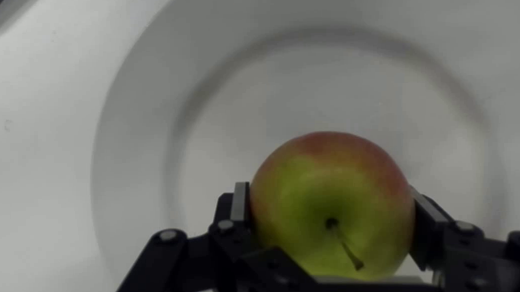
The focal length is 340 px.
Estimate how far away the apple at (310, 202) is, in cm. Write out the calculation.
Physical size ≈ 6.6 cm
Edges: (249, 197), (413, 211)
Size in the image = √((413 - 249)² + (211 - 197)²) = 165 px
Distance from the camera = focal length × physical size / size in the image = 340 × 6.6 / 165 = 13.6 cm
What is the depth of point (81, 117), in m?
0.231
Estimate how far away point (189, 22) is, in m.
0.186
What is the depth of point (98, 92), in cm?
22.7
